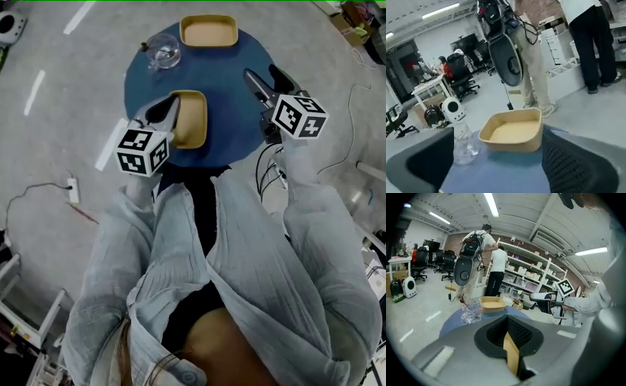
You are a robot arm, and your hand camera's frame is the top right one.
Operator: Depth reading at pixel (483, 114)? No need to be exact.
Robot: 1.9 m
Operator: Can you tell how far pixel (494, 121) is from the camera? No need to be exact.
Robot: 0.4 m
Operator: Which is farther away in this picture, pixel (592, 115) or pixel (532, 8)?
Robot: pixel (532, 8)
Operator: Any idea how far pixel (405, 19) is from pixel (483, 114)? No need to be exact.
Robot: 3.6 m
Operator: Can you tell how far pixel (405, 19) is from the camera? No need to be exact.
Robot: 2.5 m
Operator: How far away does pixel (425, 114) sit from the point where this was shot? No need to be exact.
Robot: 1.8 m
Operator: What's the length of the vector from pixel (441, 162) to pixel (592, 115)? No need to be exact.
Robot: 1.3 m
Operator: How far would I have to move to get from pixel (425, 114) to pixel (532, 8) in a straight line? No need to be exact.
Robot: 3.1 m
